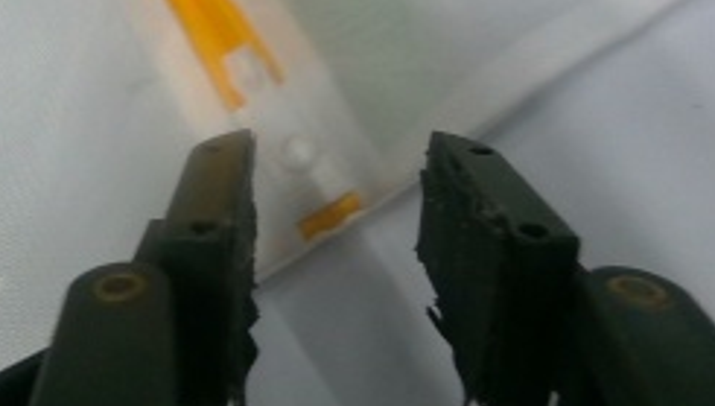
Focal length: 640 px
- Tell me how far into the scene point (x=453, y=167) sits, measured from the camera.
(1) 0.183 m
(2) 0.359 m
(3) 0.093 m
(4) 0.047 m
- 3
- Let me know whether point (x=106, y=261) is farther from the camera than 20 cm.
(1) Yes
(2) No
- 2
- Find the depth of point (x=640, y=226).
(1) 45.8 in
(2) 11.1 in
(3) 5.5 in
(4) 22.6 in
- 3
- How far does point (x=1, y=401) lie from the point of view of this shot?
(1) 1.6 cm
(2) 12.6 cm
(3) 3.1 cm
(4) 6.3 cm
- 4
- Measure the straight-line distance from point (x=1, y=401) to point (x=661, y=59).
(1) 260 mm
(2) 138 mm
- 2
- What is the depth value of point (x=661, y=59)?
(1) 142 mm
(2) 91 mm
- 1
